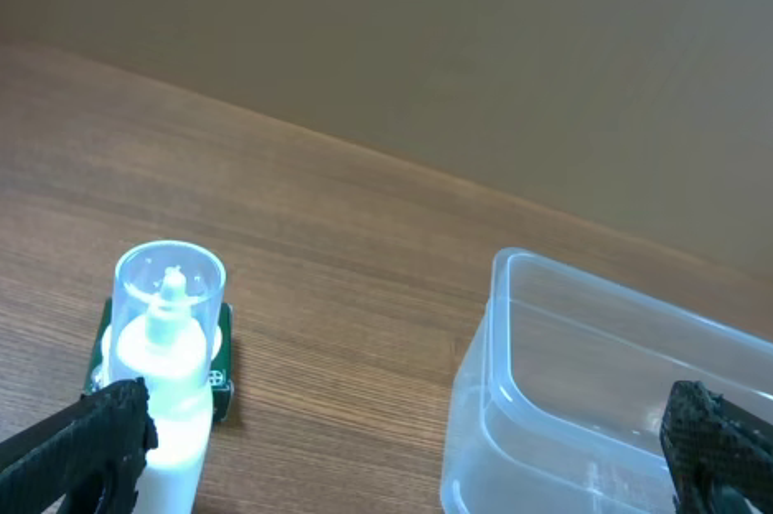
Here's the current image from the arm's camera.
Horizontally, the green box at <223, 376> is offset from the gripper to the left.
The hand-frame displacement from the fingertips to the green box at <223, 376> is 9.1 cm left, 11.4 cm down and 13.1 cm forward.
